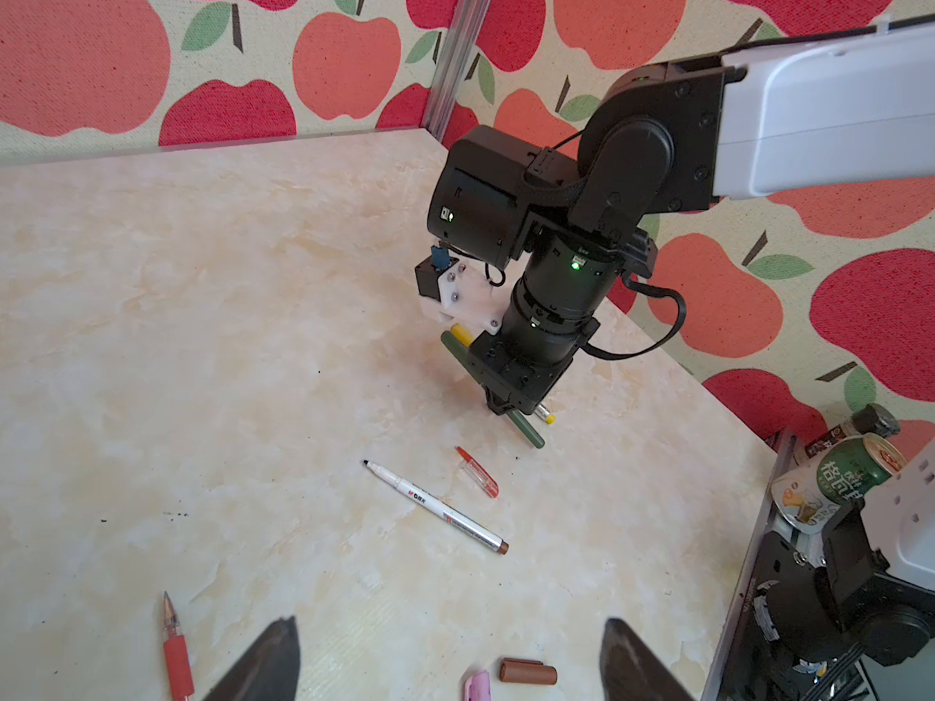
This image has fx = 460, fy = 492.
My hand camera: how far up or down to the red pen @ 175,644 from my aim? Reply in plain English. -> Nudge it 15.5 cm down.
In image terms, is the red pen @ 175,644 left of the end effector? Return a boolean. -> true
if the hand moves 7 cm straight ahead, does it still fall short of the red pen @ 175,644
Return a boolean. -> true
